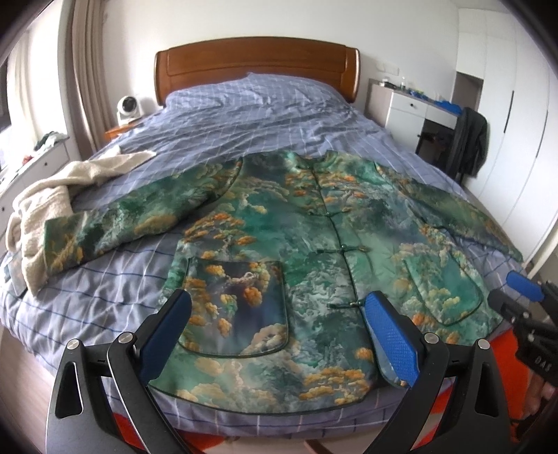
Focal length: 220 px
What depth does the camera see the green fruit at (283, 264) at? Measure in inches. I can't spot any green fruit.
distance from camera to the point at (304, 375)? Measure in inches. around 7.6 inches
